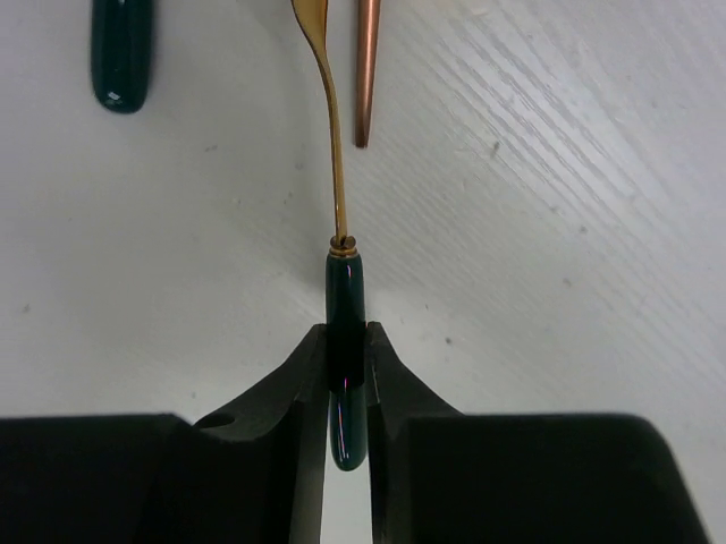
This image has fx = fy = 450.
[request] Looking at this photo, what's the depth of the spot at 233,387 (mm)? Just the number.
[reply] 181
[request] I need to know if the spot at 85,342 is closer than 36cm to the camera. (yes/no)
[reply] yes
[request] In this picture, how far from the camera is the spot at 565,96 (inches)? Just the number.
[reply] 5.4
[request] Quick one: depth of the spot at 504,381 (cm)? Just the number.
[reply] 18.0
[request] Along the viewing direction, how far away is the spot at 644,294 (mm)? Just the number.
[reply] 164
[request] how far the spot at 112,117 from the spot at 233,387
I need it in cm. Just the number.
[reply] 10.7
